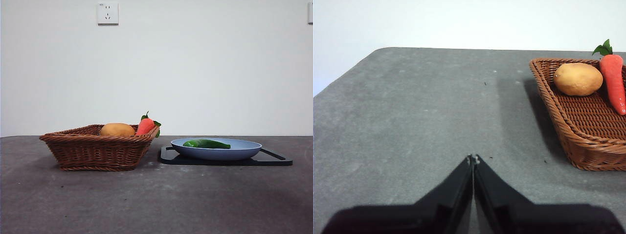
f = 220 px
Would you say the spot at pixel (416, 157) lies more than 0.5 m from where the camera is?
no

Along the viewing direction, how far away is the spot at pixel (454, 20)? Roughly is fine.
0.67 m

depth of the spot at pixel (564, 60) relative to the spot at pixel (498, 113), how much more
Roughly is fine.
0.08 m

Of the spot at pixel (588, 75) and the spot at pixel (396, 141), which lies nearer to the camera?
the spot at pixel (396, 141)

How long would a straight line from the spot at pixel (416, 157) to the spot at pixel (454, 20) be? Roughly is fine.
0.51 m

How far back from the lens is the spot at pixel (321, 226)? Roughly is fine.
0.21 m

